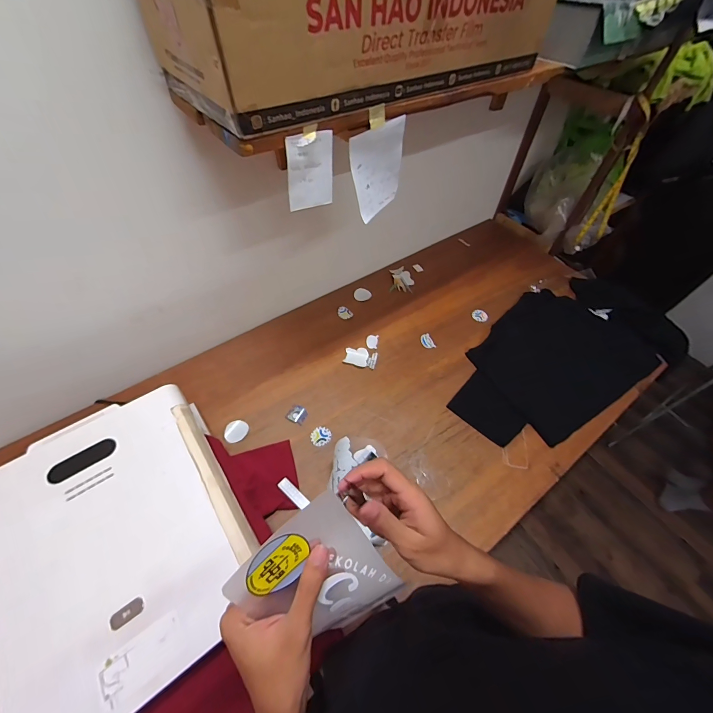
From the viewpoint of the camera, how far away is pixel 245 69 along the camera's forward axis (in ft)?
1.213

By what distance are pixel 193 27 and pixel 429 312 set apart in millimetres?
926

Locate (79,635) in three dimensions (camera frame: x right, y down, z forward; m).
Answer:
(-0.426, 0.429, 0.497)

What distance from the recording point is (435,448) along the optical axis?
86.5 cm

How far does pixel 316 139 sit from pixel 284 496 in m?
0.733

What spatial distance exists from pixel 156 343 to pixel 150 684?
0.812m

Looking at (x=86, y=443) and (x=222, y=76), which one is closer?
(x=222, y=76)

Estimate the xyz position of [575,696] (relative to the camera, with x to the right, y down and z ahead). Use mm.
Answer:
(214, 332, 315)

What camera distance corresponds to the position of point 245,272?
3.379 ft

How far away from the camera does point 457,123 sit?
53.02 inches

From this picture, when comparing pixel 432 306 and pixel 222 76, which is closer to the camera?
pixel 222 76

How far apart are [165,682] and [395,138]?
0.919 meters

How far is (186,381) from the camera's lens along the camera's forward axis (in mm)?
1012

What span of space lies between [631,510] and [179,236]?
7.338 ft

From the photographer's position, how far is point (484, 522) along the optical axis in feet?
2.588

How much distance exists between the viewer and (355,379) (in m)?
0.974

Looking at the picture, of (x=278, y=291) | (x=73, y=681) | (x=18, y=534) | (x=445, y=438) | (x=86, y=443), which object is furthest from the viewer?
(x=278, y=291)

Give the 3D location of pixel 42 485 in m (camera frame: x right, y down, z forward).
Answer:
(-0.598, 0.246, 0.615)

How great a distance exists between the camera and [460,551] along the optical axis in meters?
0.303

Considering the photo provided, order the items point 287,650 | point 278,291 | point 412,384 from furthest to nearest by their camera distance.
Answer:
point 278,291 > point 412,384 > point 287,650

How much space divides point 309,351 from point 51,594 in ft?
2.402

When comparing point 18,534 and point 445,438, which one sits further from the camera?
point 445,438

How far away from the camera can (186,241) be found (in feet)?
3.018
